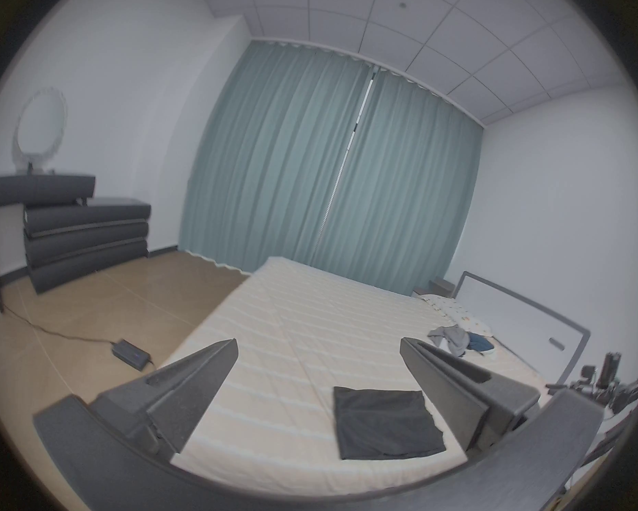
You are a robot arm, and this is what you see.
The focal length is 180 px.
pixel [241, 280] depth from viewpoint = 182.6 cm
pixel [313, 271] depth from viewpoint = 149.5 cm
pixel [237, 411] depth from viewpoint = 28.2 cm
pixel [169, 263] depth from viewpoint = 155.0 cm
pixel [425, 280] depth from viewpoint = 199.9 cm
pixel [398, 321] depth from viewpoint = 101.3 cm
